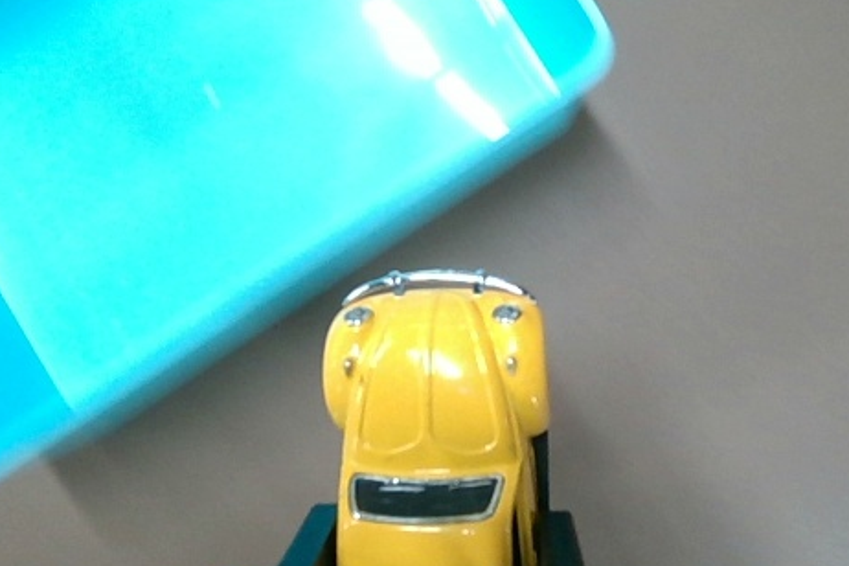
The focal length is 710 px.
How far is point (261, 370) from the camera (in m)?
0.357
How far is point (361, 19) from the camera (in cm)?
35.1
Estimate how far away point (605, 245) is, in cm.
34.3
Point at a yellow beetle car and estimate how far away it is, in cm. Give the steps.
Pixel: (438, 506)
Edge pixels: (339, 511), (537, 497)
Size in the image = sqrt((537 - 339)**2 + (511 - 497)**2) = 198 px
Actual size ~ 3.9 cm
Distance = focal length * actual size / size in the image = 710 * 3.9 / 198 = 14.0 cm
